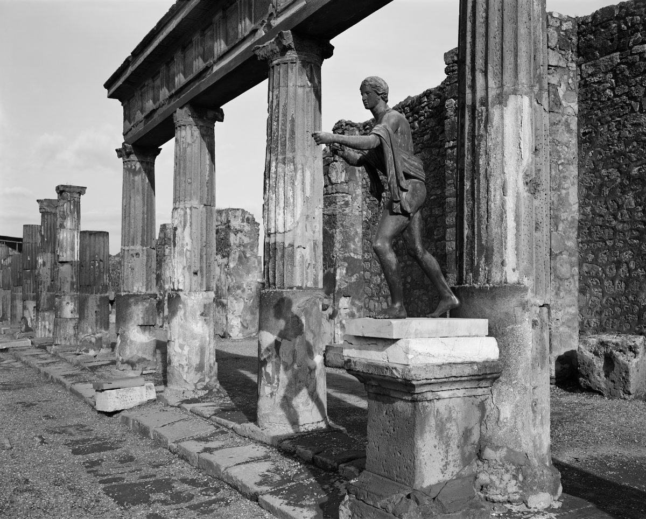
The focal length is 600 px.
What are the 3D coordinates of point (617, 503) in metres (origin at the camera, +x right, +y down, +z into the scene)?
(1.89, 1.57, 3.88)

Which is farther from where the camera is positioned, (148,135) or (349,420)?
(148,135)

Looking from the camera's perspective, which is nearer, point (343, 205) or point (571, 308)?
point (571, 308)

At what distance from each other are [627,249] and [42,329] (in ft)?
52.2

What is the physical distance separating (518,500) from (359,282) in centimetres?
949

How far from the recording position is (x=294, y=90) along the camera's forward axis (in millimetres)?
6211

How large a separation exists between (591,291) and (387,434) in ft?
21.7

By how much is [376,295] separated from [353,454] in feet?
26.1

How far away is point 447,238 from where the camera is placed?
1026cm

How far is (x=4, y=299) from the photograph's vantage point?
2605cm

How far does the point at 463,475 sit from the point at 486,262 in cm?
133

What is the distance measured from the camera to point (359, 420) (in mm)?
6523

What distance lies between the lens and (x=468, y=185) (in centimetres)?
402

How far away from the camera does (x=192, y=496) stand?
15.3 ft

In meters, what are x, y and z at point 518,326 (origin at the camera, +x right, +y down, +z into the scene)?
(1.21, 0.42, 3.74)

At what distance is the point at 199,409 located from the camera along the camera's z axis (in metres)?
7.11

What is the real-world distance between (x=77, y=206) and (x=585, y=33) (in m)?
12.8

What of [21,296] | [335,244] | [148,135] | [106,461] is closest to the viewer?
[106,461]

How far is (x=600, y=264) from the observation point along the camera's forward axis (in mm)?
8758

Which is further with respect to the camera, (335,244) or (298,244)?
(335,244)

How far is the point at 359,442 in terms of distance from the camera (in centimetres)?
534

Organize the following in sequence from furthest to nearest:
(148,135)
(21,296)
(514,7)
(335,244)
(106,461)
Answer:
(21,296), (335,244), (148,135), (106,461), (514,7)

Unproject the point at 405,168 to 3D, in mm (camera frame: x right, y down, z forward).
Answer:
(568, -627, 4145)
